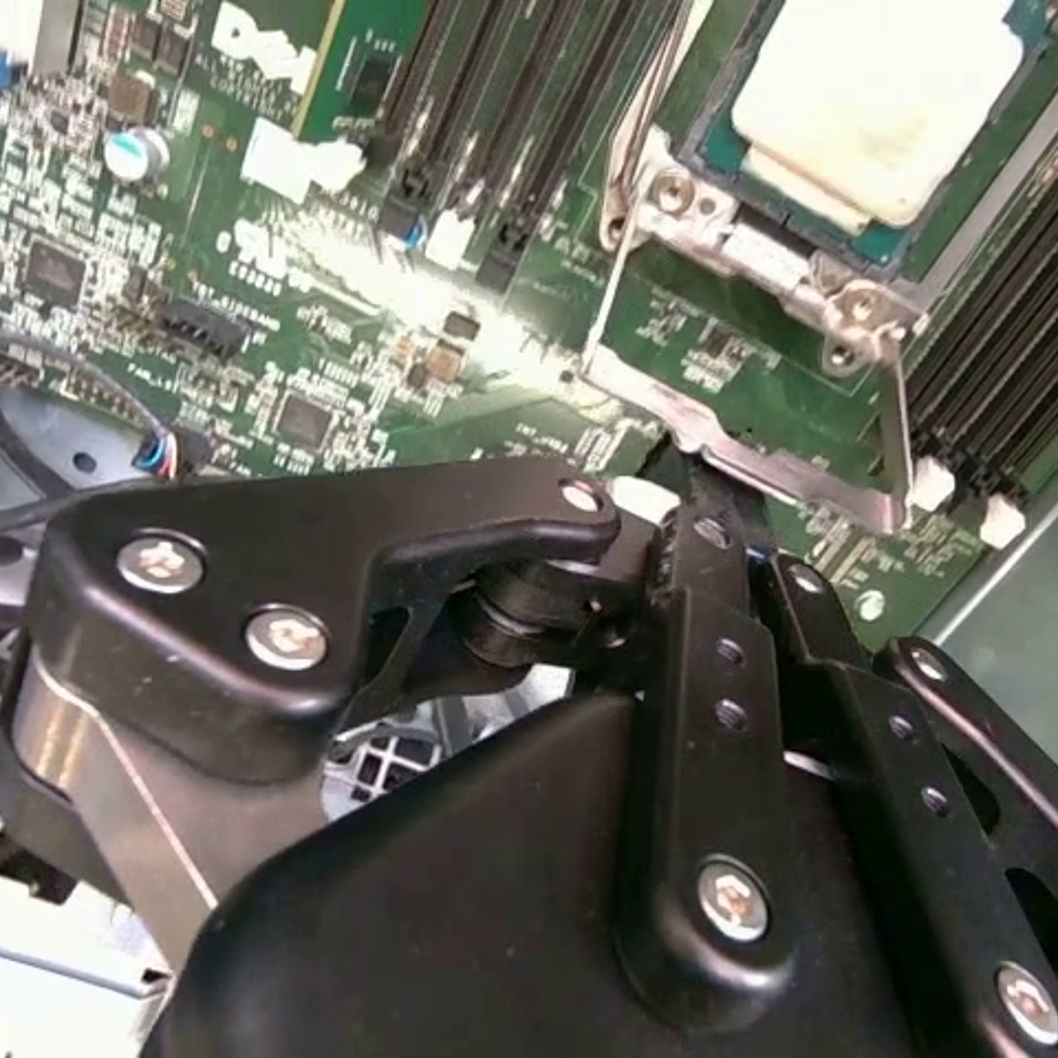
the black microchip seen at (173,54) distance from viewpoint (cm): 16
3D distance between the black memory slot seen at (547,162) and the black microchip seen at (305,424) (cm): 8
